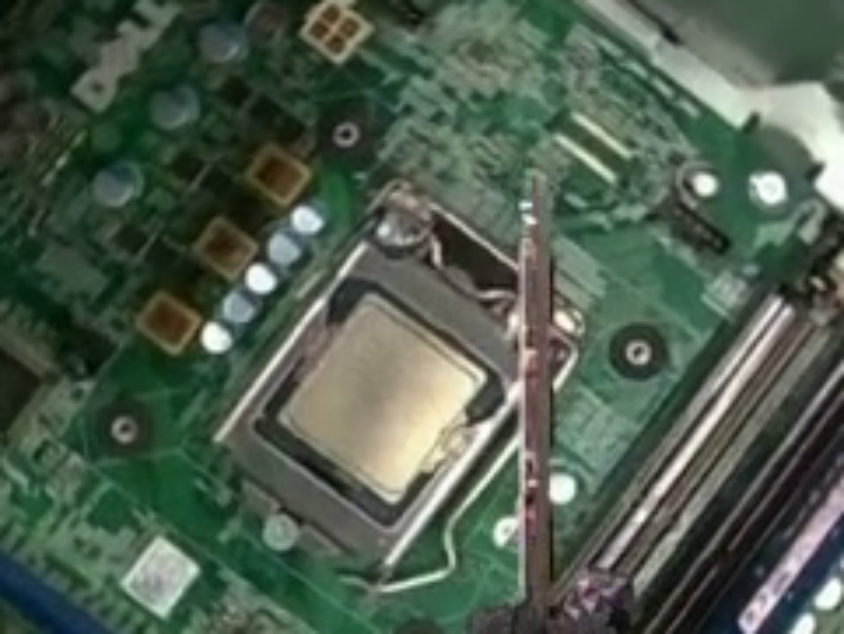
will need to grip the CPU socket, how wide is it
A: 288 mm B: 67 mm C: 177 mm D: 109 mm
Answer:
B
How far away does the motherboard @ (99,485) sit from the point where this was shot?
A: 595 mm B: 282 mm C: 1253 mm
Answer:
B
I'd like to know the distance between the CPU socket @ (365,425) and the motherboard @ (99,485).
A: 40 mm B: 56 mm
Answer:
B
